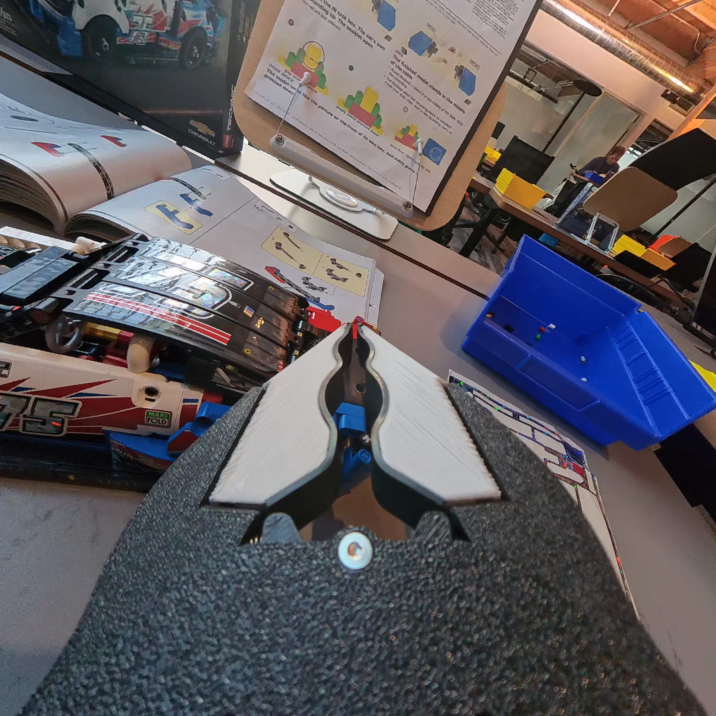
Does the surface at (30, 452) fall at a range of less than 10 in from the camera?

Yes

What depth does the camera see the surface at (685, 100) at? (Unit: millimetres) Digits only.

4956

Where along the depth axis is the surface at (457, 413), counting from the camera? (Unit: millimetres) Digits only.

86

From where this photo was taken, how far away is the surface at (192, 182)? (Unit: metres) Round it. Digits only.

0.31

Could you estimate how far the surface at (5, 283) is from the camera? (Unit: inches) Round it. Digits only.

5

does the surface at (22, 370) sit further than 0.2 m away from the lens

No

